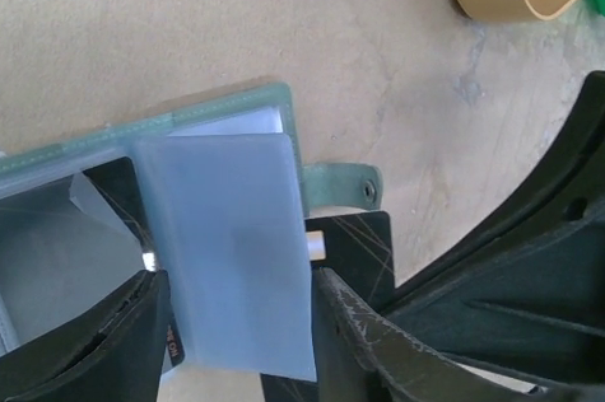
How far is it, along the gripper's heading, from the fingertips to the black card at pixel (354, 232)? ~33 millimeters
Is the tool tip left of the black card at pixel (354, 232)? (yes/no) yes
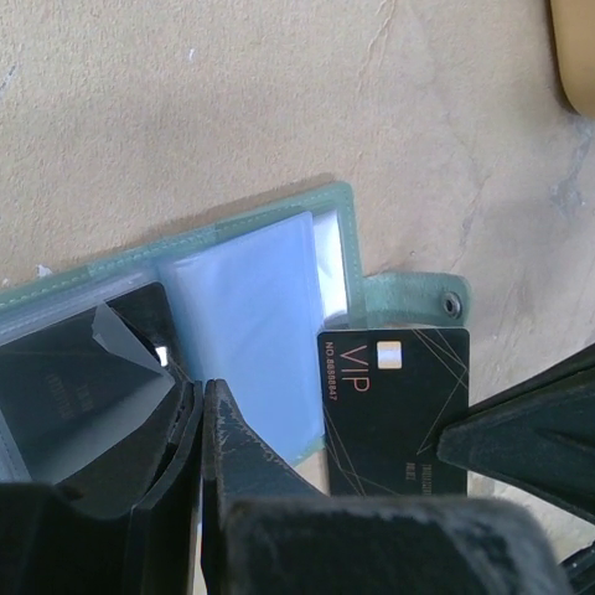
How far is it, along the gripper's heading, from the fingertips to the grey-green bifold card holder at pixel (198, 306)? ~31 millimeters
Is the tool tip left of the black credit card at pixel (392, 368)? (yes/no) yes
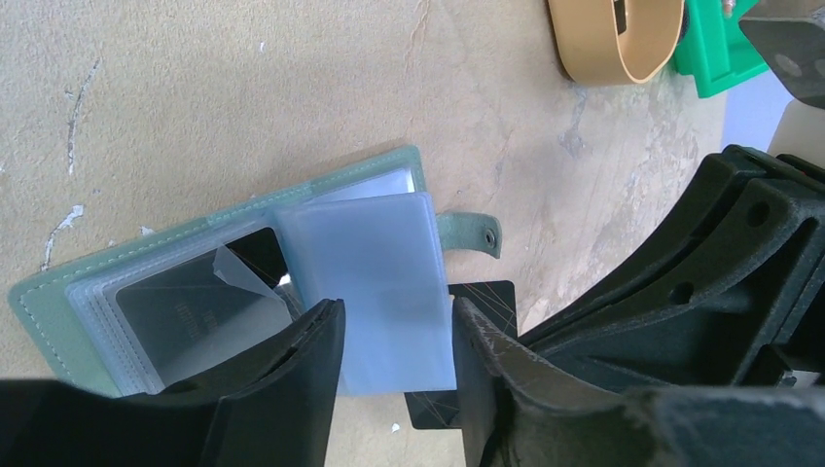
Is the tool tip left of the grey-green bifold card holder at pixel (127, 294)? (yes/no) no
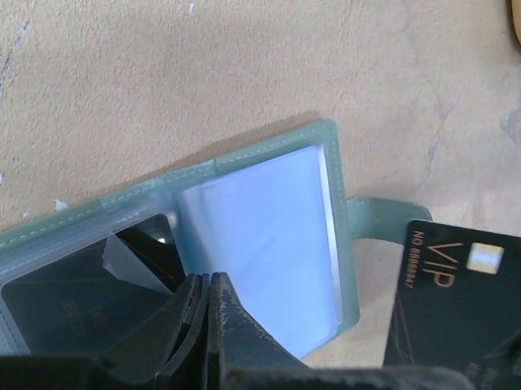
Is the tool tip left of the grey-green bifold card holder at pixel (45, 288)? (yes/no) no
